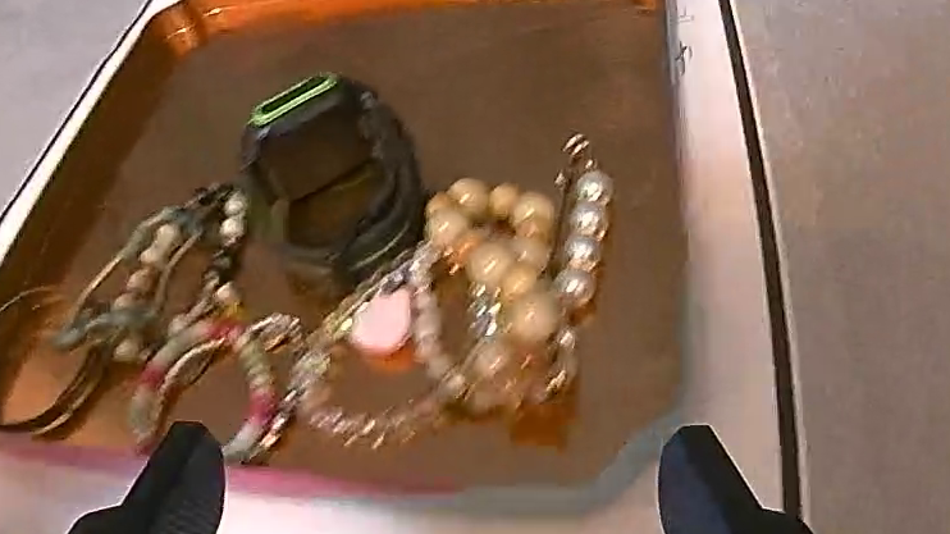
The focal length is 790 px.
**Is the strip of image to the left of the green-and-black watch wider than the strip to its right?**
No.

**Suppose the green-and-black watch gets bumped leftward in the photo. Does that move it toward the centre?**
No.

